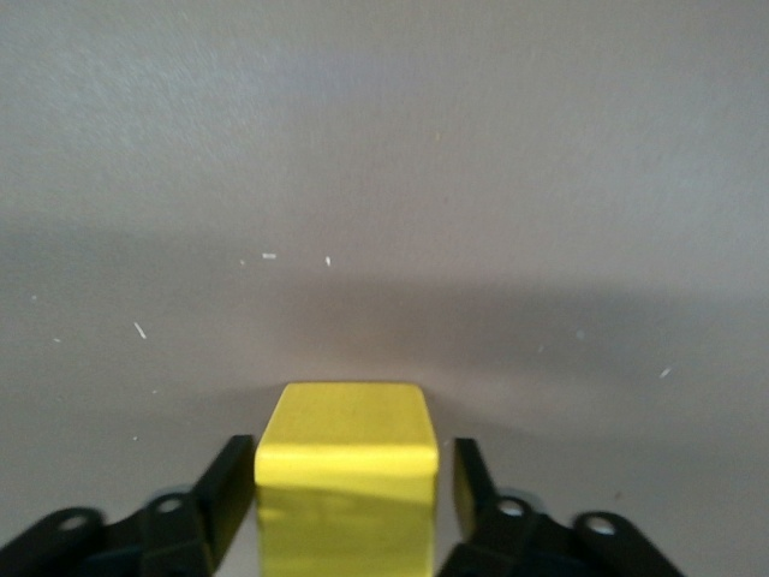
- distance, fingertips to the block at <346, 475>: 4.2 cm
